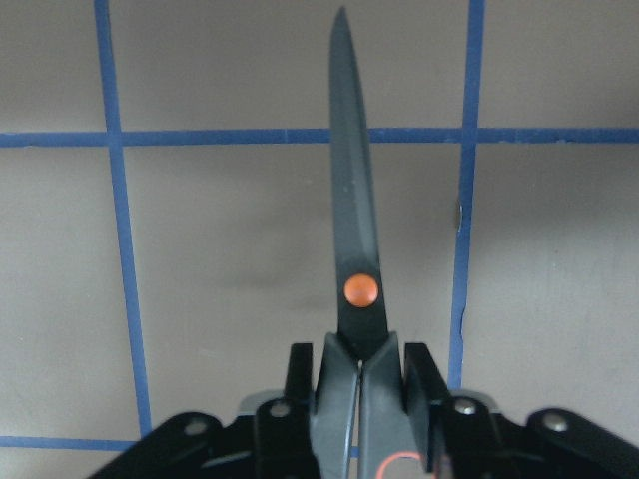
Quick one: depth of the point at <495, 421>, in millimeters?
~114 millimeters
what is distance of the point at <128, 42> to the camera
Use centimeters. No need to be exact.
~31 centimeters
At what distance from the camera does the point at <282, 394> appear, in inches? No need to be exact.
~5 inches
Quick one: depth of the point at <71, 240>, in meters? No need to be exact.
~0.34 meters
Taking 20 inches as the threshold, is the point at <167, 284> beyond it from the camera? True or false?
False
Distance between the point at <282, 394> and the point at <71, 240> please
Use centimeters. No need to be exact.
~28 centimeters
